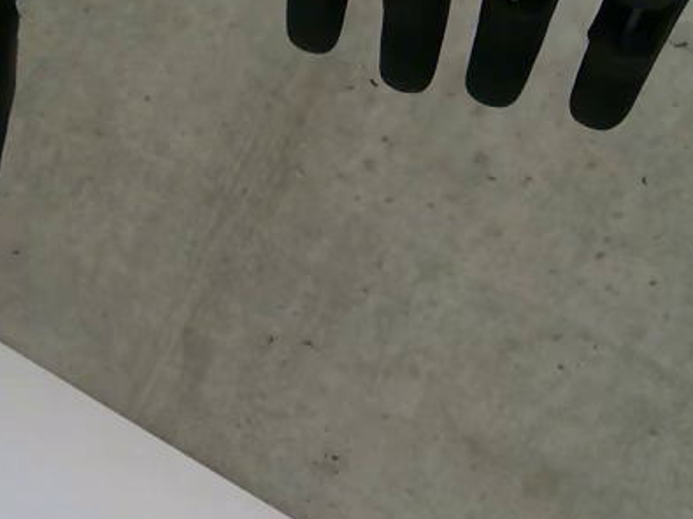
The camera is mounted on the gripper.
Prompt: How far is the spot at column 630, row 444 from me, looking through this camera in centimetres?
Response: 64cm

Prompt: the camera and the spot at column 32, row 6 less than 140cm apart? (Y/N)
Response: Y

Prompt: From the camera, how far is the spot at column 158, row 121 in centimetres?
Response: 73cm

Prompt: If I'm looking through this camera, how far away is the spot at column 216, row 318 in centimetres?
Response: 71cm

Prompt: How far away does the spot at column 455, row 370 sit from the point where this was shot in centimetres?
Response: 67cm

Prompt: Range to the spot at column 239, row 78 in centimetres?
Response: 72cm

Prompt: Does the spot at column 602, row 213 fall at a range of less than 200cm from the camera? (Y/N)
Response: Y

